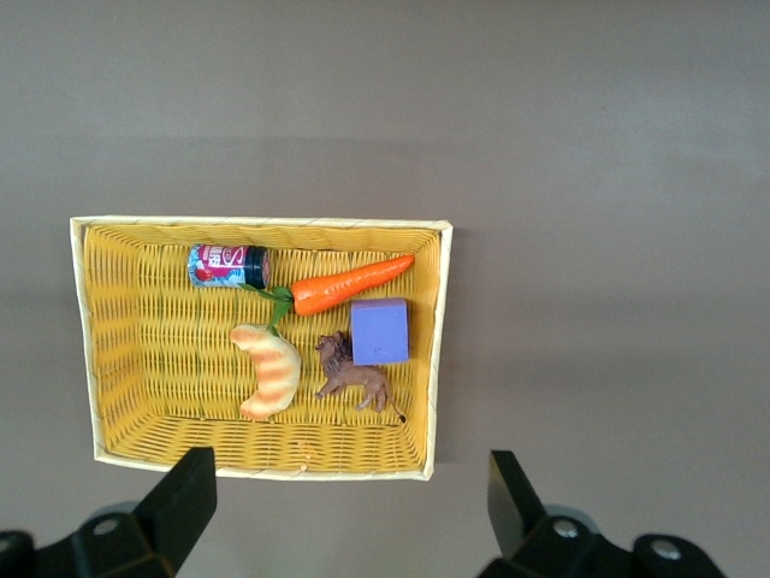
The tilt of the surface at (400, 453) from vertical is 23°.
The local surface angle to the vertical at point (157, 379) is 88°.
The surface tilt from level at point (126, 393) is 66°.
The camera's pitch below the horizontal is 79°.
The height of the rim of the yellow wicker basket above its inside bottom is 6.1cm.
